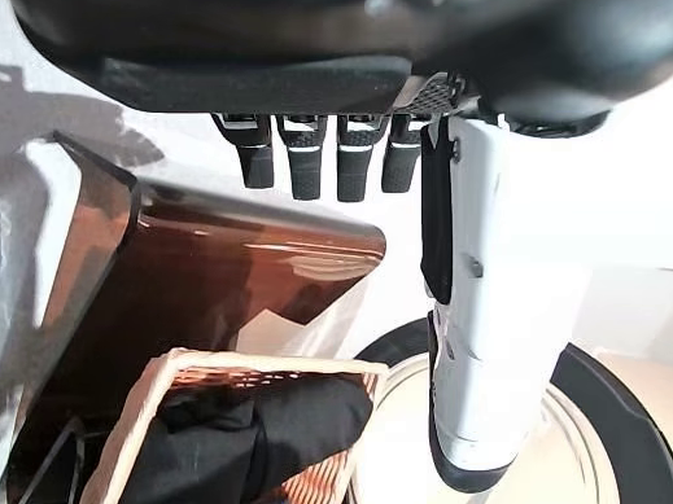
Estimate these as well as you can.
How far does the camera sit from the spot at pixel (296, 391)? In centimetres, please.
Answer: 36.4cm
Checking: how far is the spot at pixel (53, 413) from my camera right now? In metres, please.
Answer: 0.451m
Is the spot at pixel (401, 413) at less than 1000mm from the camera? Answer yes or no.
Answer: yes
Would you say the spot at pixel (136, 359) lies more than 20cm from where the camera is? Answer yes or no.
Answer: yes
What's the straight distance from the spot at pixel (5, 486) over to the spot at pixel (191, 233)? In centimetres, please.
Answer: 54.3cm
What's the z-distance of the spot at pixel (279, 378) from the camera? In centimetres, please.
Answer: 36.1cm
